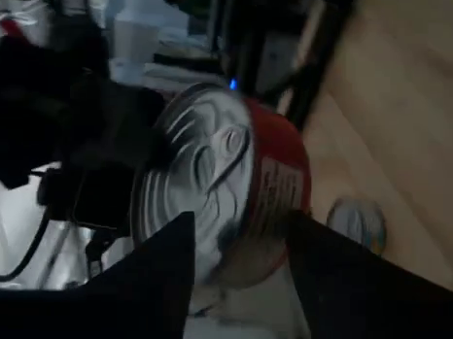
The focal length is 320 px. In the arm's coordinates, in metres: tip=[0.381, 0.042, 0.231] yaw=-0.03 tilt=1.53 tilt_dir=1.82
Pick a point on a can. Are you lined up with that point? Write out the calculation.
Can: at (210, 174)
Going straight down, the gripper lands at: (241, 219)
Error right in the picture ≈ 0.004 m
Error up in the picture ≈ 0.017 m
Picture right, in the arm's axes = (cos(yaw), sin(yaw)) = (cos(-0.03), sin(-0.03)) = (1.000, -0.030)
Picture up, in the arm's axes = (-sin(yaw), cos(yaw)) = (0.030, 1.000)
Move = error right × picture right + error up × picture up = 0.004 × (1.000, -0.030) + 0.017 × (0.030, 1.000) = (0.005, 0.017) m
Target = tip + move = (0.381, 0.042) + (0.005, 0.017) = (0.386, 0.059) m
Distance to move = √(0.005² + 0.017²) = 0.018 m
Lined up (within 0.02 m)? 0.018 < 0.02, so yes
